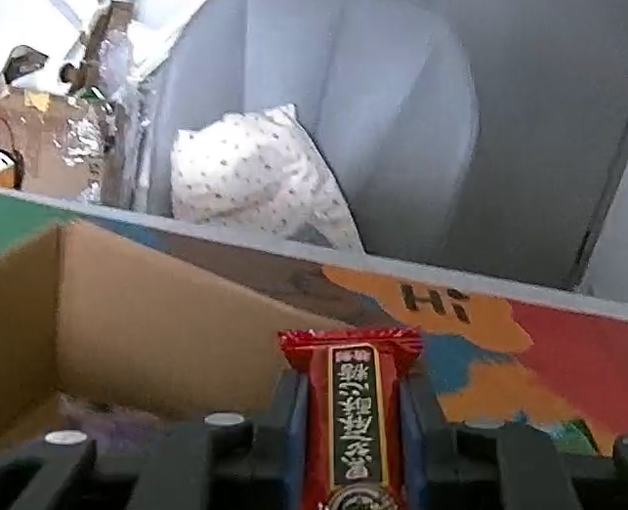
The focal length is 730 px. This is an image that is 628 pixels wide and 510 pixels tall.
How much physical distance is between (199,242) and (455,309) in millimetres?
206

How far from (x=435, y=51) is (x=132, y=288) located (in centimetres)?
85.5

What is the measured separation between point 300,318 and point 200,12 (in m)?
0.849

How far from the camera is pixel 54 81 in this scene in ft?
5.941

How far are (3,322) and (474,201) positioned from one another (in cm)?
193.6

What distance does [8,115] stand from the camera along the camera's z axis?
1.727 m

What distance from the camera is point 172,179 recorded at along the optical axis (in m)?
0.998

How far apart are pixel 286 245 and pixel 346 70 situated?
0.586 meters

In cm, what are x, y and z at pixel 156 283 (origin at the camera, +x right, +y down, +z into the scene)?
(-7.0, 1.3, 31.9)

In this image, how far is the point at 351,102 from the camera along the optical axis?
43.73 inches

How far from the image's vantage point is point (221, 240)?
0.575 m

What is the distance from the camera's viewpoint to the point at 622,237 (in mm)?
1962

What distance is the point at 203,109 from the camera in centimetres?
104.8

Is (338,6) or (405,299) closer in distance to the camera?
(405,299)

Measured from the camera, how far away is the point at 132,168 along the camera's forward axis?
1.939m

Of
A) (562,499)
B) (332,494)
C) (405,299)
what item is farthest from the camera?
(405,299)

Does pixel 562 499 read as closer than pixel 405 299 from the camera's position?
Yes

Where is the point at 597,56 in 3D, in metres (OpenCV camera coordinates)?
(0.804, -0.563, 1.908)

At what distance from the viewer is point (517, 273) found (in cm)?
220.7

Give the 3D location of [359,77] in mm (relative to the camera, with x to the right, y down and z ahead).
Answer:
(70, -274, 1103)

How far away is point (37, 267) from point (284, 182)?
2.428 ft

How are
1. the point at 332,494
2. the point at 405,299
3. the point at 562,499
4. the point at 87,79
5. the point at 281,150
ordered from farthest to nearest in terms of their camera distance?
1. the point at 87,79
2. the point at 281,150
3. the point at 405,299
4. the point at 332,494
5. the point at 562,499
